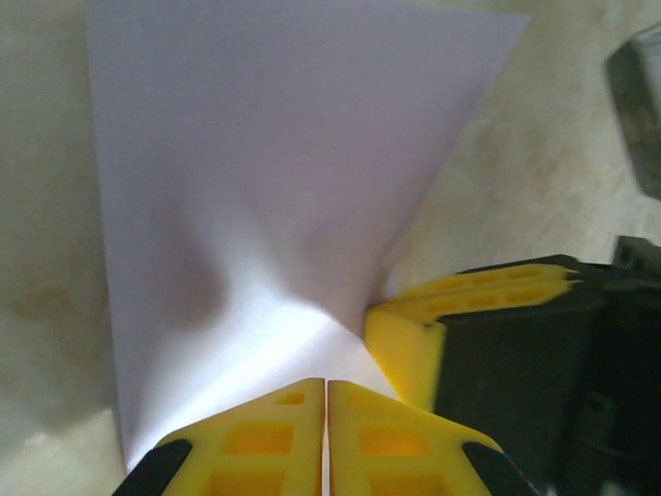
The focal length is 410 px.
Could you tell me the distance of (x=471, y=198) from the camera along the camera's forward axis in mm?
168

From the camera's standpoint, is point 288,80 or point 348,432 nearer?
point 348,432

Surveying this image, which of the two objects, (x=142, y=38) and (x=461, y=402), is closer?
(x=142, y=38)

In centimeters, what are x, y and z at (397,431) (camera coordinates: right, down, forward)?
(1.3, 3.1, 7.0)

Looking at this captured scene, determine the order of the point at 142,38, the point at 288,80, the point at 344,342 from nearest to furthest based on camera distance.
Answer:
the point at 142,38 → the point at 288,80 → the point at 344,342

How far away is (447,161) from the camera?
6.06 inches

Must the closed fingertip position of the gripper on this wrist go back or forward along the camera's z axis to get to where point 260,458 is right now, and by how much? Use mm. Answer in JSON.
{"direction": "back", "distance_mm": 34}

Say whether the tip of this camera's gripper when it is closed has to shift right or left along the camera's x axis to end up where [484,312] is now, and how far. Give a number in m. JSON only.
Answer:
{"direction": "right", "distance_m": 0.043}

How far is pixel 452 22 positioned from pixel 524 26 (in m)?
0.049

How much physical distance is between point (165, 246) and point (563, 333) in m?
0.098

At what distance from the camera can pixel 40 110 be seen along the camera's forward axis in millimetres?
75

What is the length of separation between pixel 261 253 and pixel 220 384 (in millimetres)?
38

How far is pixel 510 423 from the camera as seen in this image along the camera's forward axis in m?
0.109

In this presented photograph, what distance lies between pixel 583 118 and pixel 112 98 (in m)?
0.234

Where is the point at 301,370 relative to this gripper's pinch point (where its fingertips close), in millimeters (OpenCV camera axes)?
(-8, 3, 35)

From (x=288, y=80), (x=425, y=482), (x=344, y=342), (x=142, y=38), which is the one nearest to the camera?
(x=425, y=482)

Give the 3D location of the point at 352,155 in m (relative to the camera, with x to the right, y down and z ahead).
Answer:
(0.009, -0.029, 0.124)

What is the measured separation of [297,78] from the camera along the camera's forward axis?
0.108 meters

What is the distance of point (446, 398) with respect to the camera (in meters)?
0.114

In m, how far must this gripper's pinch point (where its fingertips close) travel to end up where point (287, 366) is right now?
0.034

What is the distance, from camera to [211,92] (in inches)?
3.72

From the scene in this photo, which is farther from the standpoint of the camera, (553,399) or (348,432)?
(553,399)

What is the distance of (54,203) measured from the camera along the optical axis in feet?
0.261

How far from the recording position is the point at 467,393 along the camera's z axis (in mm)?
111

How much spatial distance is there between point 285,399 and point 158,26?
0.267 feet

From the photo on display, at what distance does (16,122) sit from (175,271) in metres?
0.042

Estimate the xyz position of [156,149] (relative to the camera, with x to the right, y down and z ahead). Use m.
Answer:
(-0.037, -0.023, 0.089)
